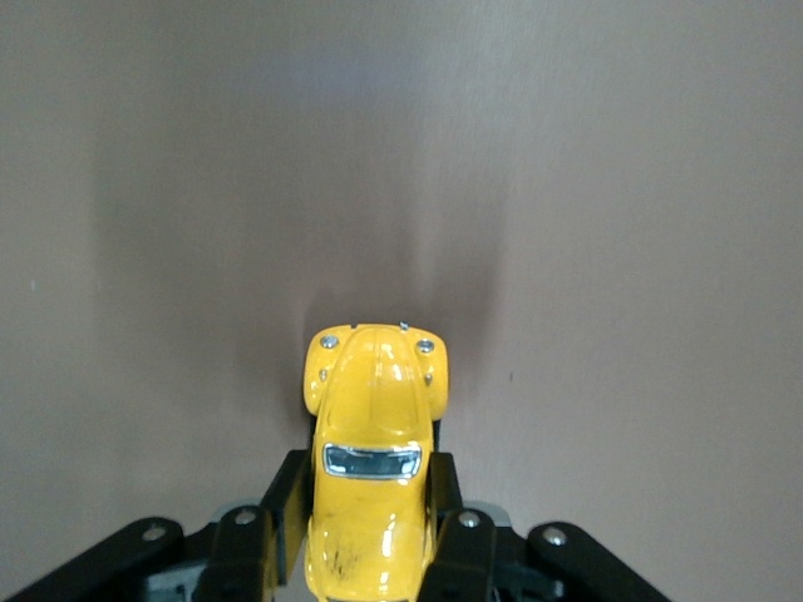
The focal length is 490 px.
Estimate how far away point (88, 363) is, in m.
0.170
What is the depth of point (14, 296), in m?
0.166
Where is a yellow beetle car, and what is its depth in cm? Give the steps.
Position in the image: (374, 477)
Opposite edges: (313, 462), (428, 462)
Size in pixels = 428 - 313 = 115 px
Physical size ≈ 3.4 cm
Distance from the camera = focal length · physical size / size in pixels = 490 · 3.4 / 115 = 14.5 cm
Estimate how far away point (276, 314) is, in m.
0.169
